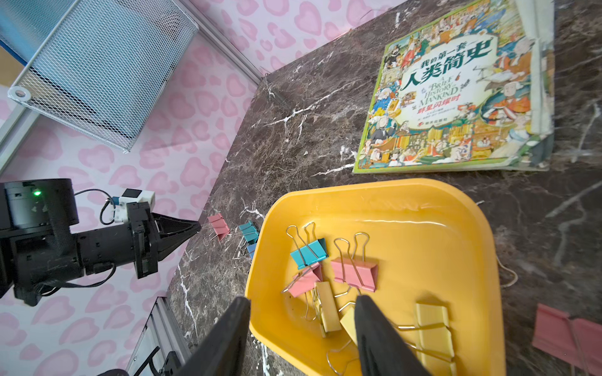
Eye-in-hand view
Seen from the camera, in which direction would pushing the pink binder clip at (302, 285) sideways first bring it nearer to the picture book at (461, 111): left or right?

Right.

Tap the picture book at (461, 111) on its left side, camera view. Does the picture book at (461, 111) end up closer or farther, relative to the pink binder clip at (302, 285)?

Farther.

